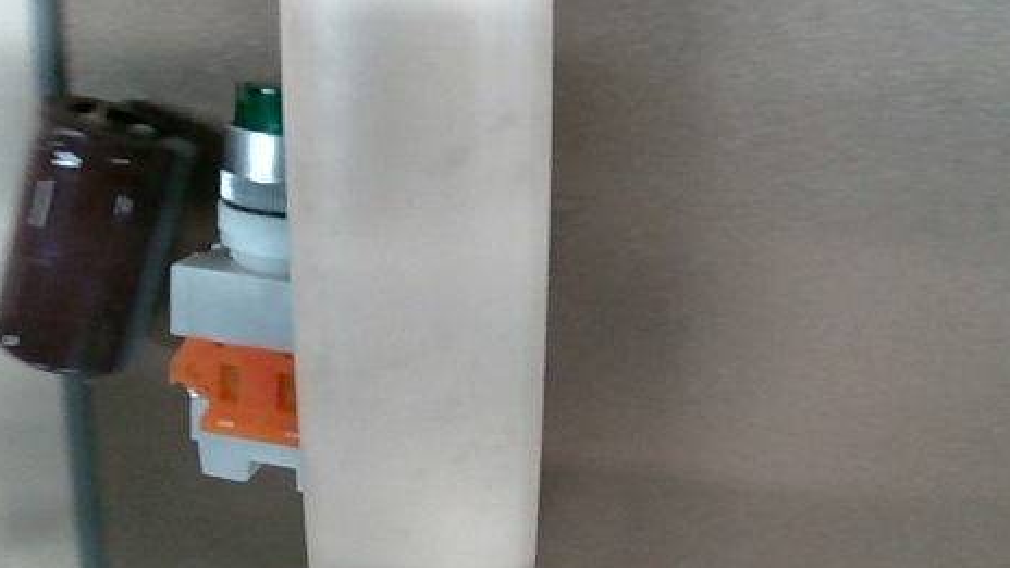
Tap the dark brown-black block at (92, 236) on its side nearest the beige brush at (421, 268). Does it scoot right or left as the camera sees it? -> Left
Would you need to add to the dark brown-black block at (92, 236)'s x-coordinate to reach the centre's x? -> Yes
